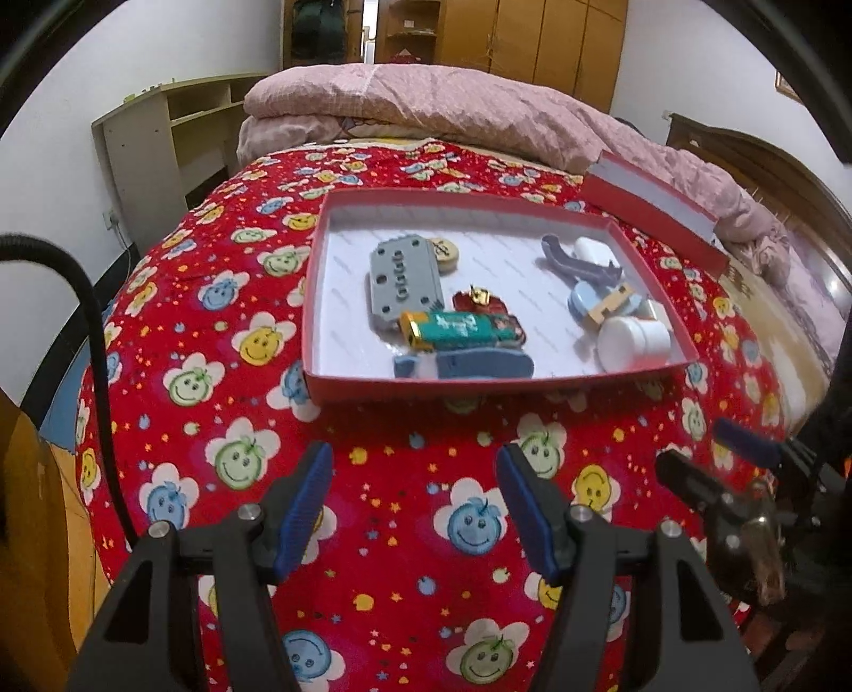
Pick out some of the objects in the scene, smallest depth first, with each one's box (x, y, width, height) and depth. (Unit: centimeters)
1. blue plastic object: [273, 443, 60, 140], 7.9 cm
2. blue plastic object: [394, 347, 140, 33], 17.8 cm
3. gray plastic block: [370, 235, 74, 96], 19.1 cm
4. beige wooden block: [584, 283, 50, 48], 19.1 cm
5. red and white box: [302, 189, 396, 216], 26.3 cm
6. red and white box: [581, 151, 147, 128], 36.4 cm

